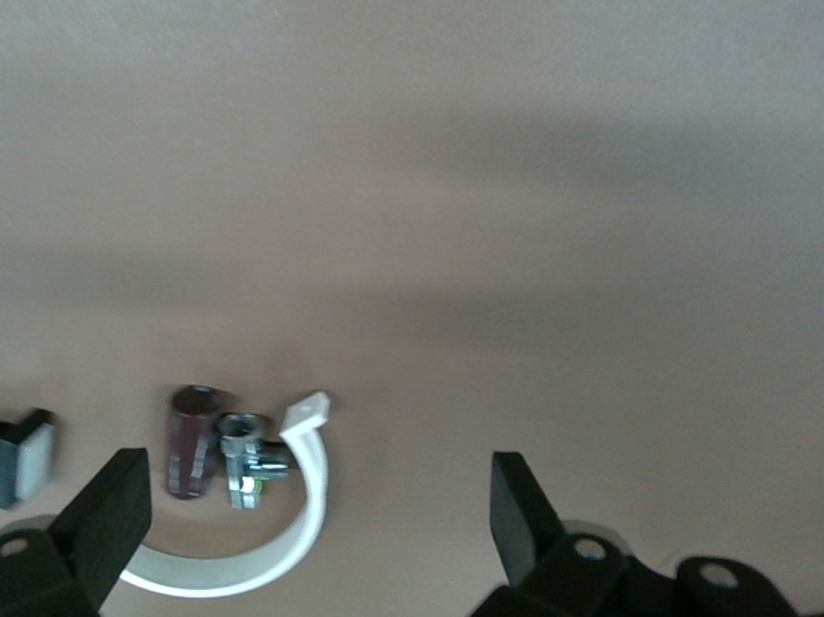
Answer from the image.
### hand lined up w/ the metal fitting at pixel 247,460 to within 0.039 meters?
no

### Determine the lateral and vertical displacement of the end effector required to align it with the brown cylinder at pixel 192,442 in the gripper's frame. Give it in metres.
0.082 meters left, 0.052 meters down

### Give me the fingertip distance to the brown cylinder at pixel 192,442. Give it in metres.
roughly 0.184 meters

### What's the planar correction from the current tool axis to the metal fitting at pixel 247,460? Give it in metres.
0.054 meters left, 0.069 meters down

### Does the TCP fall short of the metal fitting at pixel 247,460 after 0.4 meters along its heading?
no

